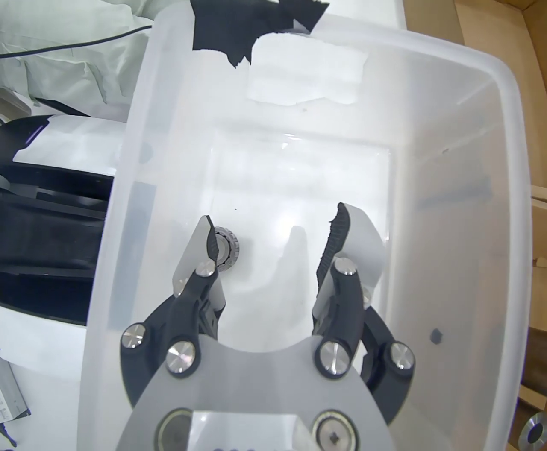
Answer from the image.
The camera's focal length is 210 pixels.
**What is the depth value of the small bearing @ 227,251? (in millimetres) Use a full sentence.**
The small bearing @ 227,251 appears at a camera distance of 165 millimetres.

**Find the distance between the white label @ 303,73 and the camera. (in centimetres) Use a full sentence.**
The white label @ 303,73 is at a depth of 12.1 centimetres.

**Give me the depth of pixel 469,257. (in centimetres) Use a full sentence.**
The camera is separated from pixel 469,257 by 11.6 centimetres.

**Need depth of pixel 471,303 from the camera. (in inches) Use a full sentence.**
Along the camera's viewing axis, pixel 471,303 is 4.3 inches out.

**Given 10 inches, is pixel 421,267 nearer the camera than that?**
Yes.

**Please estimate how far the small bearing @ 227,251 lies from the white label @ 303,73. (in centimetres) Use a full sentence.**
The vector from the small bearing @ 227,251 to the white label @ 303,73 has a length of 13.5 centimetres.

